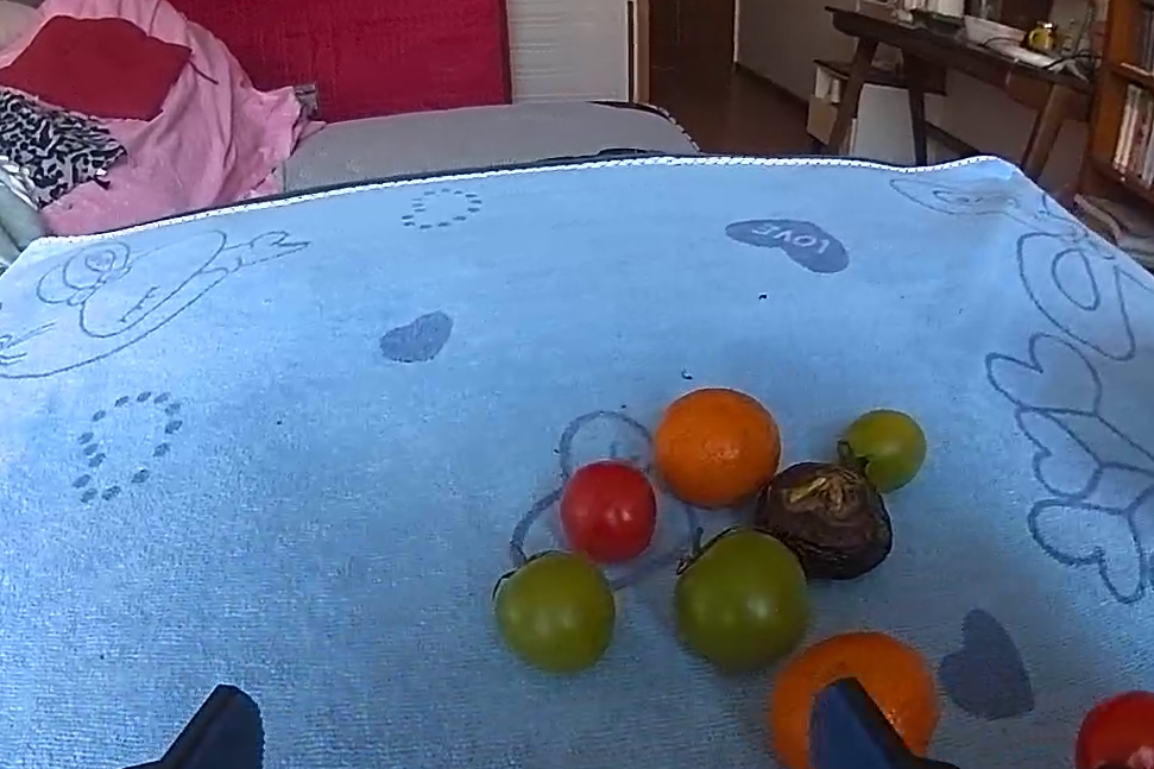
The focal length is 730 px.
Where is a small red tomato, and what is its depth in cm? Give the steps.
Pixel: (606, 511)
Opposite edges: (560, 512), (656, 512)
Apparent size = 656 − 560 = 96 px
Real size ≈ 2.7 cm
Distance from the camera = focal length × real size / apparent size = 730 × 2.7 / 96 = 20.5 cm
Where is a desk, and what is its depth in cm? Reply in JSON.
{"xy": [960, 48], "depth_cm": 139.1}
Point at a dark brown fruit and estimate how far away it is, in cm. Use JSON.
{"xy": [824, 519], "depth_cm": 19.4}
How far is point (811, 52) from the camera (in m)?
3.326
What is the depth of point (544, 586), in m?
0.175
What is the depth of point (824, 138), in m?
2.604
